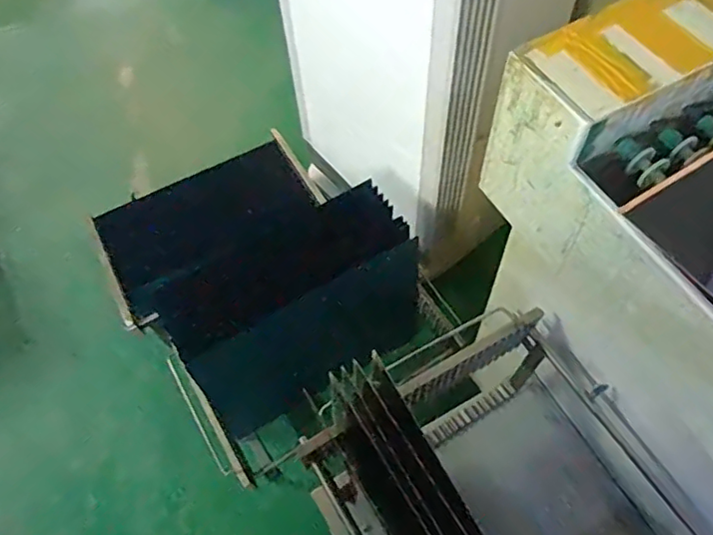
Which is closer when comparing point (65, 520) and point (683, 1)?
point (683, 1)

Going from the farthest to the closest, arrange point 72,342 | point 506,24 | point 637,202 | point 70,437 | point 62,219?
point 62,219 > point 72,342 > point 70,437 > point 506,24 > point 637,202

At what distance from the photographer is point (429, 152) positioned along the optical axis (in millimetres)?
1286

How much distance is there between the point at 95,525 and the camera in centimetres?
128.3

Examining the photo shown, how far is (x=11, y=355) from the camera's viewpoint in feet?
5.410

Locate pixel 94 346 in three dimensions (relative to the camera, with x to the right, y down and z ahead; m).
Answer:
(-0.752, 0.228, 1.681)

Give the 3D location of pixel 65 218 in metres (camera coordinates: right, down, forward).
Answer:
(-0.950, -0.162, 1.912)

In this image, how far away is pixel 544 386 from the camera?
104.8 centimetres

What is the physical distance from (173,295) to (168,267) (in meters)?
0.079

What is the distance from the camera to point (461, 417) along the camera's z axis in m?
1.049

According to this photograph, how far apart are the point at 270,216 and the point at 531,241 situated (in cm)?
77.8

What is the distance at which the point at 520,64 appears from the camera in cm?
70.6

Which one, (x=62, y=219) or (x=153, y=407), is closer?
(x=153, y=407)

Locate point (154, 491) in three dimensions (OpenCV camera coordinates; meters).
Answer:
(-0.456, 0.506, 1.322)

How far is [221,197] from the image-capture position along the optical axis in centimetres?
153.9

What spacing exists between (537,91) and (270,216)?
88.7cm

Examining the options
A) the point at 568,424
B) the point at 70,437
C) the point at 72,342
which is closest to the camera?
the point at 568,424

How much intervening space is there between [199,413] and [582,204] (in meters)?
1.006

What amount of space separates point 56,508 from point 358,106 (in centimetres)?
129.5

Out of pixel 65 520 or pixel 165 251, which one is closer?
pixel 65 520

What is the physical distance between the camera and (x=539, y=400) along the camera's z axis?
1030 millimetres

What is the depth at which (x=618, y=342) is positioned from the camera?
81.2 centimetres

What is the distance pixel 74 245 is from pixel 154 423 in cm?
73.2
